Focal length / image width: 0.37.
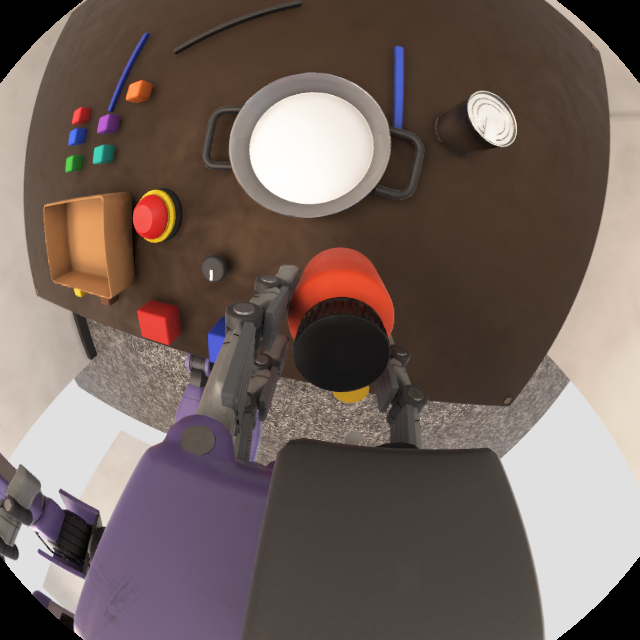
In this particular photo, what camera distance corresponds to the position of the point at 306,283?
0.396ft

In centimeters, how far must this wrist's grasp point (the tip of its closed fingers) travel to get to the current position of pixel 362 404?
140.1

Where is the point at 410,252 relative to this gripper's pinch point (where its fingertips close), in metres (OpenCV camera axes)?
(0.101, -0.094, 0.111)

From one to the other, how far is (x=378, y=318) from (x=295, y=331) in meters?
0.047

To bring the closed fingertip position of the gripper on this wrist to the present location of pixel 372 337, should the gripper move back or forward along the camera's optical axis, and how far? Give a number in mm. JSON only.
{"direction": "back", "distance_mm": 57}

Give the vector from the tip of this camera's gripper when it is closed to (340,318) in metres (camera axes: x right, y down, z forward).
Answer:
(0.001, -0.014, -0.060)

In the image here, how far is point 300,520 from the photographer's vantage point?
0.60 inches

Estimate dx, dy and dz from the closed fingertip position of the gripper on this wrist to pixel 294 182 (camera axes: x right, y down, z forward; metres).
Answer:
(-0.035, -0.163, 0.078)

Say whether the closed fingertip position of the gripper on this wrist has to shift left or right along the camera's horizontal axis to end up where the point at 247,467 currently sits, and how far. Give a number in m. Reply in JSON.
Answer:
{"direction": "left", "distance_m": 0.021}

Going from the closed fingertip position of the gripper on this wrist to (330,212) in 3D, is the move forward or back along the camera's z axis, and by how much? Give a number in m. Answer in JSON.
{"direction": "forward", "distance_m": 0.068}

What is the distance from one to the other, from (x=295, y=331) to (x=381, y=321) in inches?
1.84

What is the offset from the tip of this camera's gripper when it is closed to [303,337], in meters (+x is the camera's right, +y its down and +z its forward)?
(-0.014, -0.006, -0.055)

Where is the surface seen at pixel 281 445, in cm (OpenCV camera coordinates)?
(-31.0, 101.0, 173.3)

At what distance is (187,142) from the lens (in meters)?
0.209

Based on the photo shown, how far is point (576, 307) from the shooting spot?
884mm

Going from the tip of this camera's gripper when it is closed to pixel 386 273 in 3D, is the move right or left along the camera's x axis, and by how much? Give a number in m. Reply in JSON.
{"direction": "right", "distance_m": 0.074}

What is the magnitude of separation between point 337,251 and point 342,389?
0.091m

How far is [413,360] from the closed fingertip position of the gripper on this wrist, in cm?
23.4

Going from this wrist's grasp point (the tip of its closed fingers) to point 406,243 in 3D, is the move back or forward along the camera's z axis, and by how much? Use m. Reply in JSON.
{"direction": "forward", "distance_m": 0.106}

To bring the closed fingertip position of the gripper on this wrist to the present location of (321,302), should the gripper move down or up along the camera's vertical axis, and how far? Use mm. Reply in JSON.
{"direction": "up", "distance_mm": 21}
